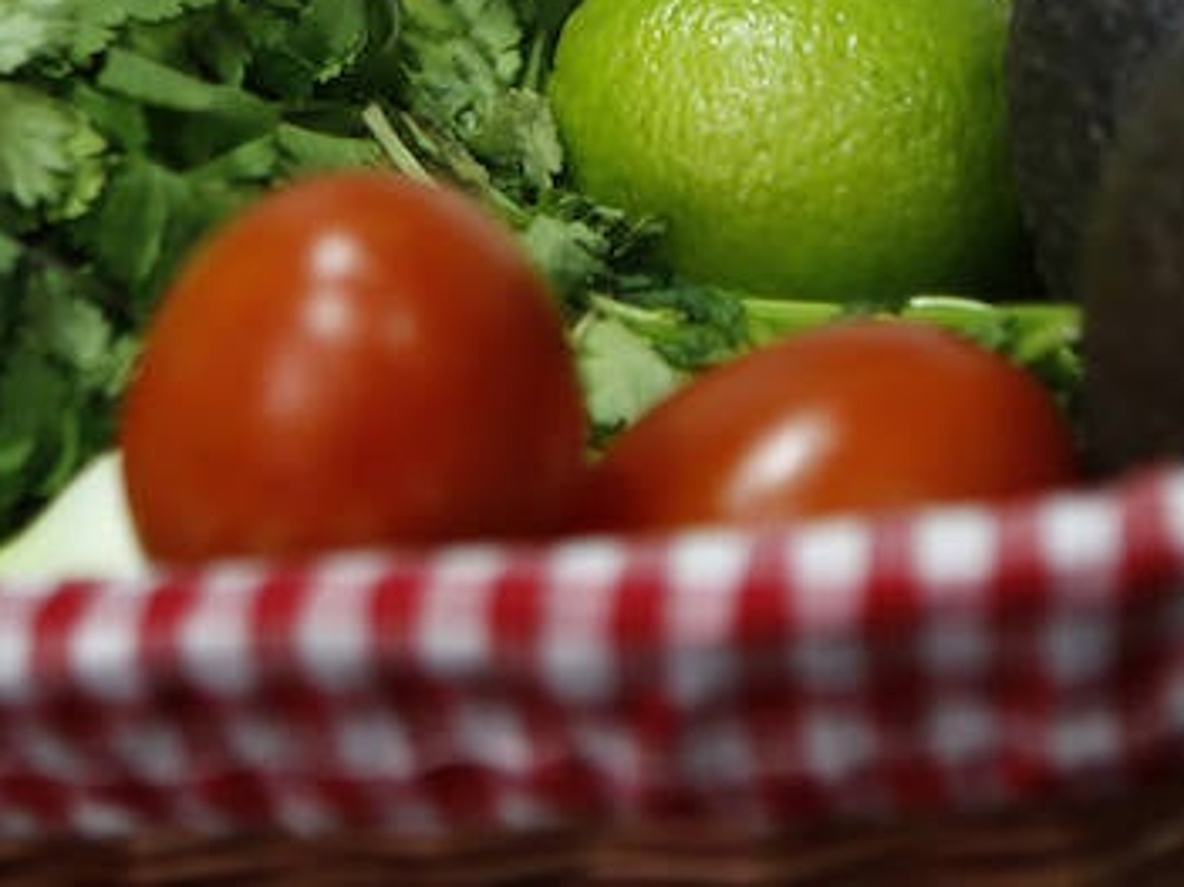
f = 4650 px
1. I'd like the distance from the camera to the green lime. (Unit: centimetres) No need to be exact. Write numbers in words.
Sixty centimetres
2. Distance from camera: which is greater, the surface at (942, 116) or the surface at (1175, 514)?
The surface at (942, 116)
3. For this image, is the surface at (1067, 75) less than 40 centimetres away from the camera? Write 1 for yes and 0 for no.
0
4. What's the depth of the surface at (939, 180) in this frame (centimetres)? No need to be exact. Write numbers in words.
Sixty centimetres
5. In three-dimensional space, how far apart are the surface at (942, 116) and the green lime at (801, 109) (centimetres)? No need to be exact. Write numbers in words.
Two centimetres
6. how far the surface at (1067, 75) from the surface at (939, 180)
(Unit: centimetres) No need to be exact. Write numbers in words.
Four centimetres
